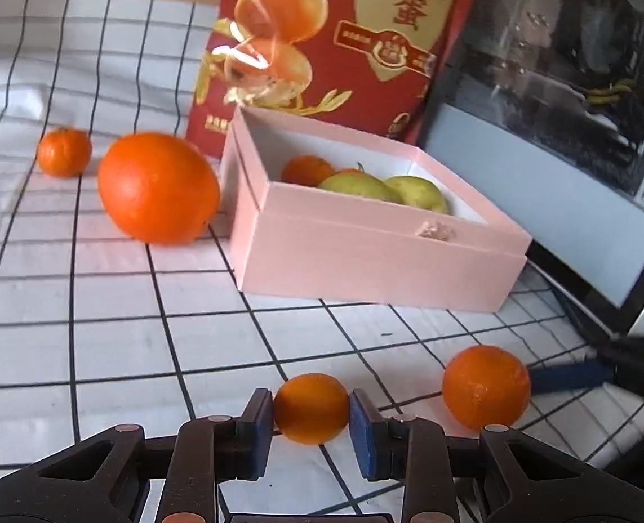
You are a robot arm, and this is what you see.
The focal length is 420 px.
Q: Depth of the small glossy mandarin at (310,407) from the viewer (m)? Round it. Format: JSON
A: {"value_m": 0.14}
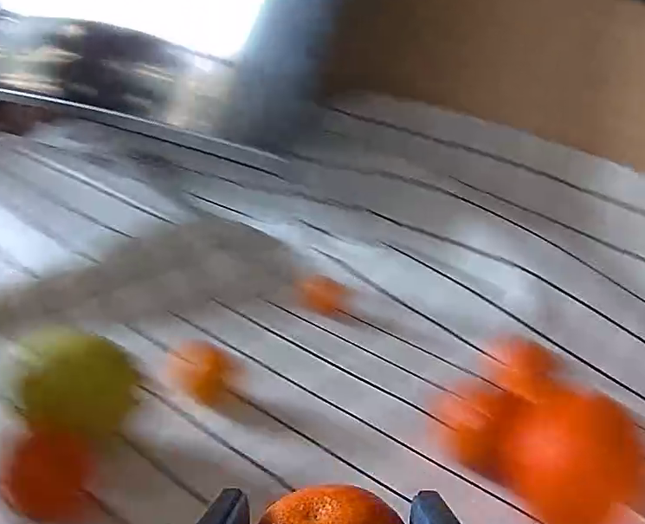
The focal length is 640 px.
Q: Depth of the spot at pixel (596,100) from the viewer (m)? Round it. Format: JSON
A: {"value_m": 0.50}
